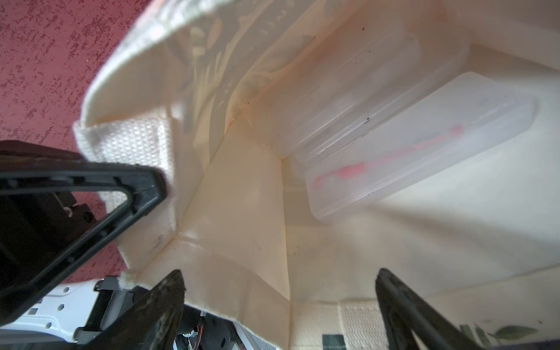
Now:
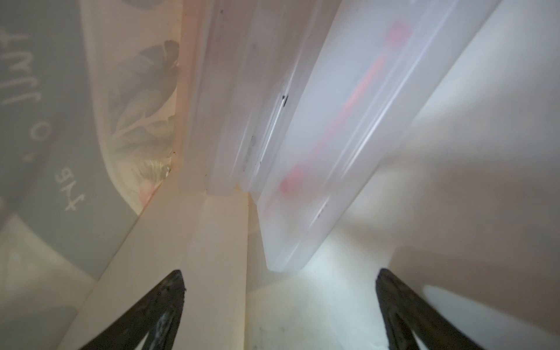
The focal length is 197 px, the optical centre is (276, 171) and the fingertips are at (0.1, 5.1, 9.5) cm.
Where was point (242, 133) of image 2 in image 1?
[324, 123]
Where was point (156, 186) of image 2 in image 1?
[232, 120]
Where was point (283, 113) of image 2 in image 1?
[364, 124]
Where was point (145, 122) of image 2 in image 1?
[264, 74]
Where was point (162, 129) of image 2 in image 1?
[262, 84]
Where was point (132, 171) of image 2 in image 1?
[233, 102]
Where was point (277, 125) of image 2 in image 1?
[354, 130]
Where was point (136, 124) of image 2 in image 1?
[261, 73]
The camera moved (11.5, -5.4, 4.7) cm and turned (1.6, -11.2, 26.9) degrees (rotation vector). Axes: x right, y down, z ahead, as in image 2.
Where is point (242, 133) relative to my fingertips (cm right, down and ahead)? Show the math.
In image 1: (324, 123)
Lens distortion: small
Without the rotation = (324, 123) rotated by (-1.6, 11.2, -26.9) degrees = (337, 100)
Disparity in x = 337 − 242 = 95 px
Pixels from centre = 337 − 276 = 61 px
Depth = (focal length × move right − pixels from centre × move ahead) / disparity = (197 × 11.5 − 61 × 4.7) / 95 = (2265.5 − 286.7) / 95 = 1978.8 / 95 = 20.8 cm
Right of the camera ≈ -3.7 cm
Down from the camera ≈ -3.8 cm
From the fingertips = (right, down, depth) − fingertips = (-3.7, -3.8, 20.8) − (0.1, 5.1, 9.5) = (-3.8, -8.9, 11.3) cm
Is that point where the fingertips would close? no
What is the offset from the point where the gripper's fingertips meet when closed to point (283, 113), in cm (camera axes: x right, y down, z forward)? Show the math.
In image 1: (364, 124)
Lens distortion: small
Without the rotation = (364, 124) rotated by (-1.6, 11.2, -26.9) degrees = (378, 78)
Disparity in x = 378 − 283 = 95 px
Pixels from centre = 378 − 276 = 102 px
Depth = (focal length × move right − pixels from centre × move ahead) / disparity = (197 × 11.5 − 102 × 4.7) / 95 = (2265.5 − 479.4) / 95 = 1786.1 / 95 = 18.8 cm
Right of the camera ≈ 0.6 cm
Down from the camera ≈ -5.2 cm
From the fingertips = (right, down, depth) − fingertips = (0.6, -5.2, 18.8) − (0.1, 5.1, 9.5) = (0.5, -10.3, 9.3) cm
Is that point where the fingertips would close? no
